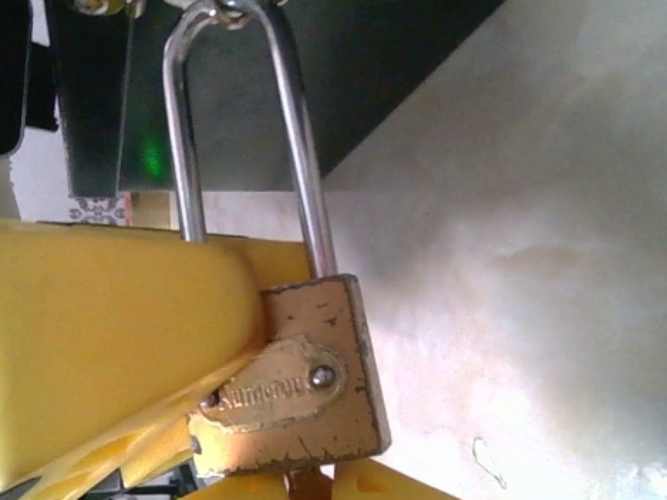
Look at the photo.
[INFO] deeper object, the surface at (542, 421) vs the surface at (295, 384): The surface at (542, 421)
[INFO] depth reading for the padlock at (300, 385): 7.9 cm
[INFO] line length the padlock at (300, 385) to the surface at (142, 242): 2.9 cm
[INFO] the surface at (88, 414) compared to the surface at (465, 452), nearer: The surface at (88, 414)
